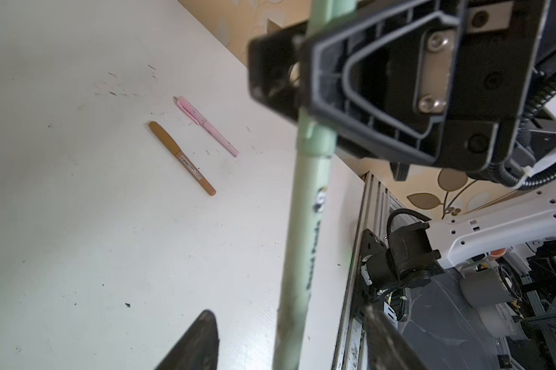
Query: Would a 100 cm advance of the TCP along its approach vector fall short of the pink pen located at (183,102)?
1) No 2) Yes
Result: 1)
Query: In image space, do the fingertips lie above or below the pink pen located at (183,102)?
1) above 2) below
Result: 2)
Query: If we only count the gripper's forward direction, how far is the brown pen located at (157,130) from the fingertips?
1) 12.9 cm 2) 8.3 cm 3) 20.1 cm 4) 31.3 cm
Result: 4)
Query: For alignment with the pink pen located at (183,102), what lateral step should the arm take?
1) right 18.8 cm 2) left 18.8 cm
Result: 2)
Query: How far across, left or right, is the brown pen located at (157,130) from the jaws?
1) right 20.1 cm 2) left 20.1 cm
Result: 2)
